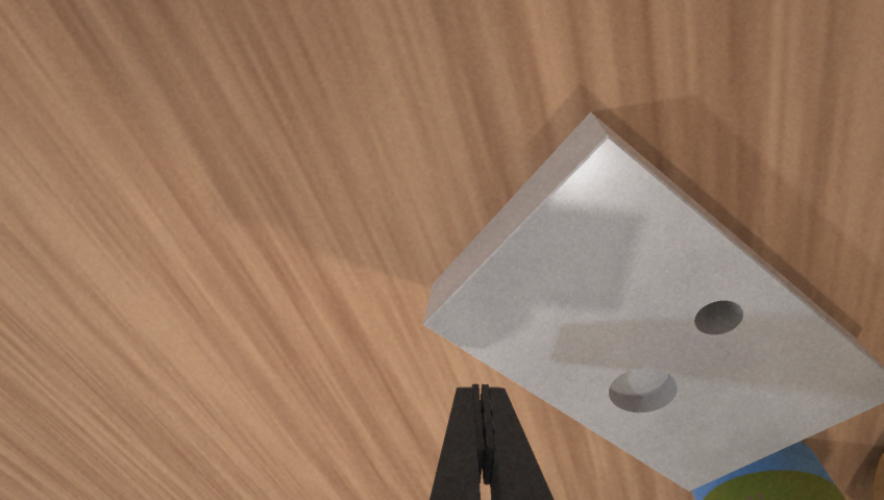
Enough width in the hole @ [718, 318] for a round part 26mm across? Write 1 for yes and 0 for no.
0
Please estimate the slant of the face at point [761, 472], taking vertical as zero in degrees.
roughly 2°
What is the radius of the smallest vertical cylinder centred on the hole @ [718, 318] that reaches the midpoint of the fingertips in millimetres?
roughly 65mm
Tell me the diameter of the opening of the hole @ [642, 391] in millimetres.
roughly 20mm
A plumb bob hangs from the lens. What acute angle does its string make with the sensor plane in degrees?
roughly 58°
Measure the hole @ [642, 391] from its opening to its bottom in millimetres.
roughly 6mm
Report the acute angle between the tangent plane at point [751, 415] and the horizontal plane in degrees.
roughly 0°
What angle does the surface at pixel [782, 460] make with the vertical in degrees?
roughly 0°
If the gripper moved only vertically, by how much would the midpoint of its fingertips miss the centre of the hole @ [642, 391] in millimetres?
roughly 53mm
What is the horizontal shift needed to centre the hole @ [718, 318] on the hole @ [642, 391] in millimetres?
roughly 33mm
